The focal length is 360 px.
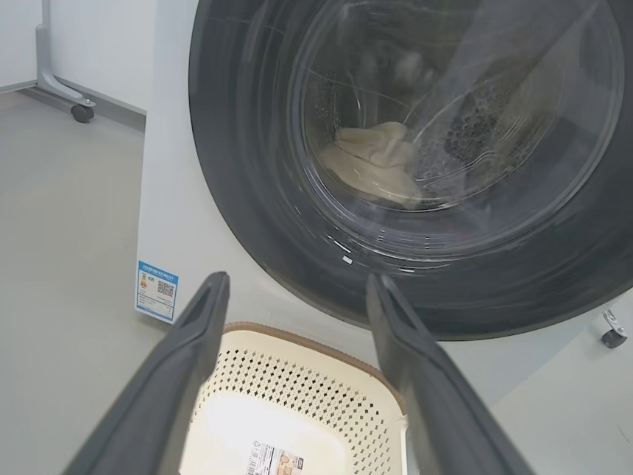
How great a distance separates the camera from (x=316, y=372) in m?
0.543

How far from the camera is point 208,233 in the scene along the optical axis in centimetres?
48.1

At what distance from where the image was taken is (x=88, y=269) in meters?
0.669

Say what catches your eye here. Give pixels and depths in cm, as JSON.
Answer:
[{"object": "washer", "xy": [171, 196], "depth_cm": 45.8}, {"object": "black caster", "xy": [81, 112], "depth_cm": 107.5}, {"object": "blue label", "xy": [157, 290], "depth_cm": 56.8}]

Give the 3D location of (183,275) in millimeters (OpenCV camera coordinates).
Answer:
(-201, 57, 533)

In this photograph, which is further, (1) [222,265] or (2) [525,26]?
(1) [222,265]

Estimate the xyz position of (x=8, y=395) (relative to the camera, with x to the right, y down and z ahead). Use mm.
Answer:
(-423, 218, 461)

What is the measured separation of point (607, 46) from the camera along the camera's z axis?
0.309m

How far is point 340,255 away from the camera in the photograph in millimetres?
442

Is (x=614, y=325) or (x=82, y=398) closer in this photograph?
(x=82, y=398)

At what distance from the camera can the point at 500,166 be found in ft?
1.361

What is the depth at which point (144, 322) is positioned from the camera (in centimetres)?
62.5

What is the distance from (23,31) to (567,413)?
1635 mm

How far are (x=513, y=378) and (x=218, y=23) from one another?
0.578m

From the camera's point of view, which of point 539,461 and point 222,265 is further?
point 539,461

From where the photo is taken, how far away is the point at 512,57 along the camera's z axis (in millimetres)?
351

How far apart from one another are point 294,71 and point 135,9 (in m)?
0.791

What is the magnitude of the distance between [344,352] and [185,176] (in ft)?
1.140
